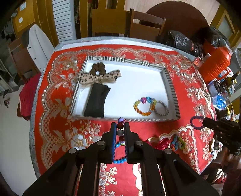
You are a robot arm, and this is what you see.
Question: What distance separates the black pouch at <96, 102> from the camera? Give it in centimetres.
Answer: 23.8 centimeters

Question: Camera-to-leopard-print bow at <98, 76> range? Give it in centimetres.
Answer: 28.8 centimeters

Question: Which of the striped-rim white tray at <170, 84> and the spot at pixel <144, 173> is the camera farther from?
Answer: the striped-rim white tray at <170, 84>

Question: Depth of the spot at pixel <73, 40> from the viewer? Give it in centimetres.
Answer: 40.5 centimeters

Question: farther from camera: the spot at pixel <158, 49> than the spot at pixel <142, 124>? (Y/N)
Answer: Y

